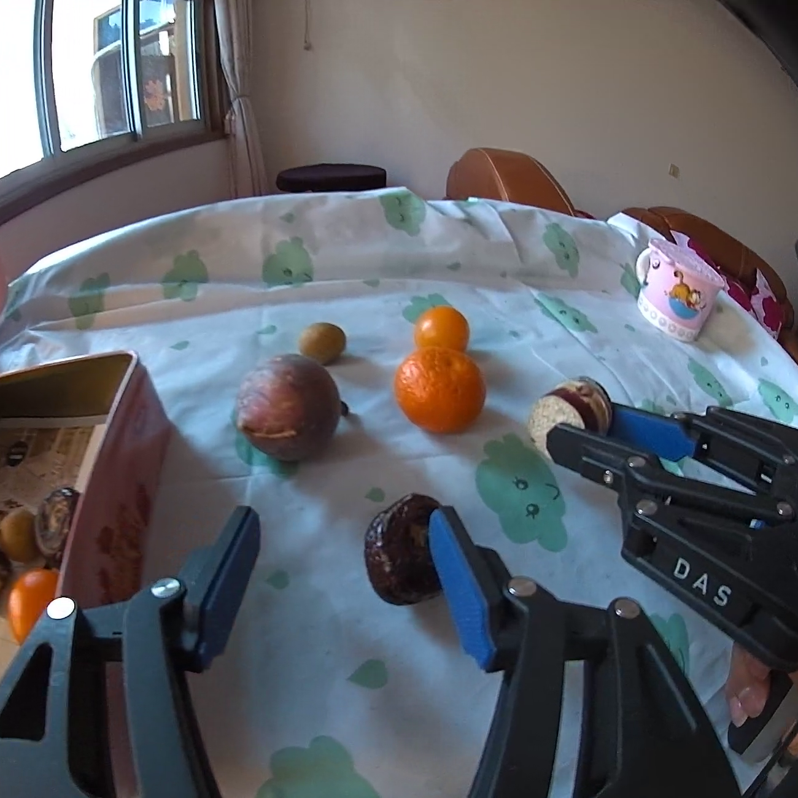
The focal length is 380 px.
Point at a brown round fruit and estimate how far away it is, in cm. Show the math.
Pixel: (287, 406)
Opposite edges: (243, 379), (333, 433)
Span in pixels = √((333 - 243)² + (433 - 379)²) = 105 px
True span ≈ 4.5 cm
Depth = focal length × true span / span in pixels = 380 × 4.5 / 105 = 16.3 cm
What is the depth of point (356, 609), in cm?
12.7
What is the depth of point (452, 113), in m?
1.636
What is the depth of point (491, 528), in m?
0.149
